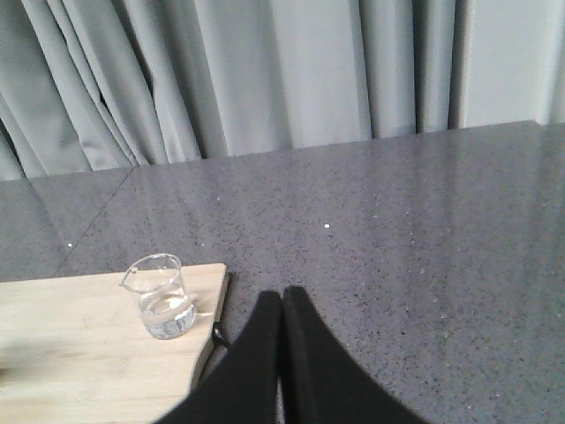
How much more forward travel do the fingers need to be level with the wooden board at (81, 361)?
1: 129 millimeters 2: 208 millimeters 3: 333 millimeters 4: 81 millimeters

2

Can you see if the wooden board at (81, 361) is left of the fingertips?
1: Yes 2: No

1

